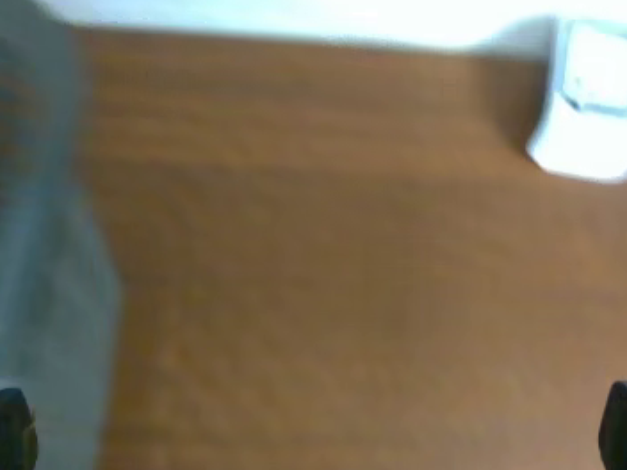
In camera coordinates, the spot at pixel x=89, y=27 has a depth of 23.3 inches.
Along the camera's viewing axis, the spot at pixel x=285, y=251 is 20.2 inches out.
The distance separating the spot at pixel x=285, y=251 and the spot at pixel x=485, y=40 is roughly 12.0 inches.
